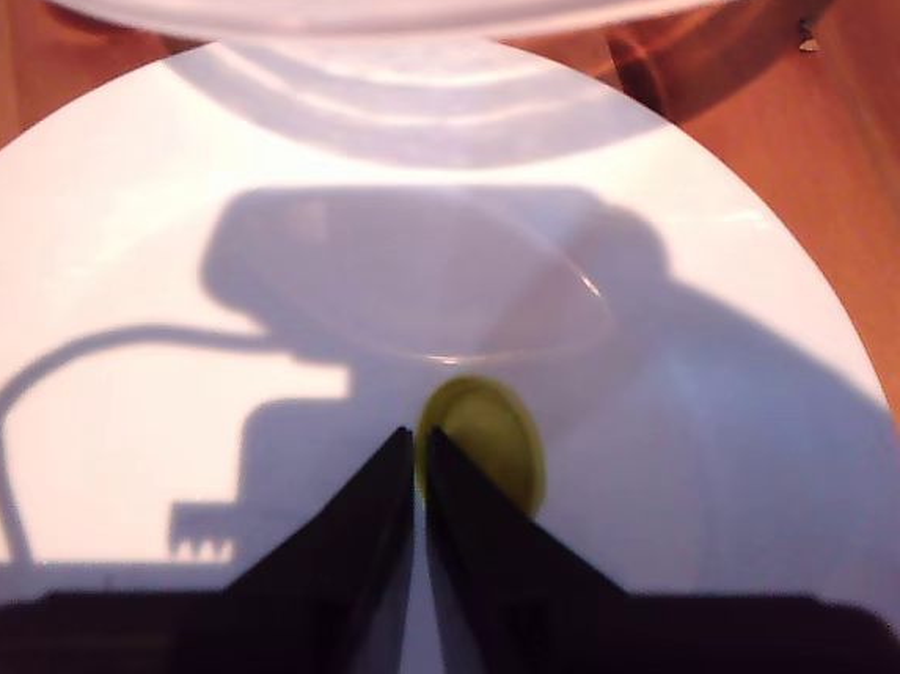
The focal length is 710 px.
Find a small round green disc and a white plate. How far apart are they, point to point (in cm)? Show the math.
Small round green disc: pixel (476, 410), depth ≈ 14.4 cm
White plate: pixel (220, 274), depth ≈ 15.3 cm
Difference in the image plane ≈ 6.1 cm
Depth difference = 15.3 - 14.4 = 0.9 cm
Distance = √(difference in the image plane² + depth difference²) = √(6.1² + 0.9²) = 6.2 cm
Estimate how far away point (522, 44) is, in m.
0.173
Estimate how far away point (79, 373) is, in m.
0.149
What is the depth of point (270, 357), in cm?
15.0
